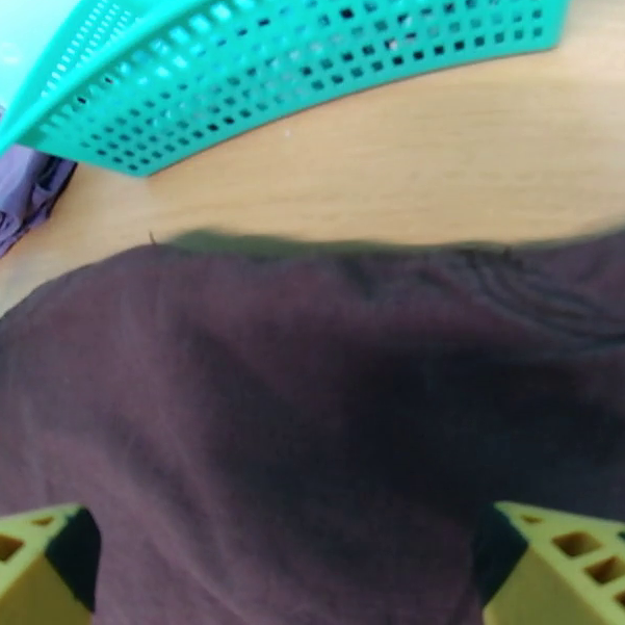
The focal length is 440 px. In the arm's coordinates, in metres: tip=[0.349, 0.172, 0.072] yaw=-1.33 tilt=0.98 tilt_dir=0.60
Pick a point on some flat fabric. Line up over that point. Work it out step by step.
Flat fabric: at (297, 408)
Going straight down, the gripper lands at: (358, 525)
Error right in the picture ≈ -0.018 m
Error up in the picture ≈ 0.039 m
Picture right, in the arm's axes = (cos(yaw), sin(yaw)) = (cos(-1.33), sin(-1.33)) = (0.238, -0.971)
Picture up, in the arm's axes = (-sin(yaw), cos(yaw)) = (0.971, 0.238)
Move = error right · picture right + error up · picture up = -0.018 · (0.238, -0.971) + 0.039 · (0.971, 0.238) = (0.034, 0.027) m
Target = tip + move = (0.349, 0.172) + (0.034, 0.027) = (0.383, 0.199) m
Distance to move = √(0.034² + 0.027²) = 0.043 m
Already lined up (within 0.02 m)? 0.043 ≥ 0.02, so no
